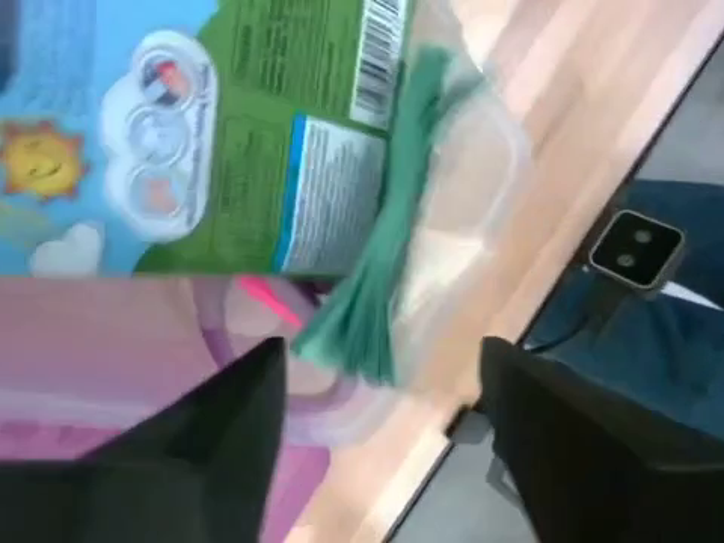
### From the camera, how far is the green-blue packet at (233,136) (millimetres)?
91

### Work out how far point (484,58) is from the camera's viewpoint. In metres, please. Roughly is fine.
0.20

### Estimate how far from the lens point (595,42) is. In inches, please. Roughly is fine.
10

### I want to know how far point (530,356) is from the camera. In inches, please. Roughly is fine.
4

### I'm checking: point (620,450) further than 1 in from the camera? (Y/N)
Y

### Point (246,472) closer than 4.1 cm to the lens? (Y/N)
N

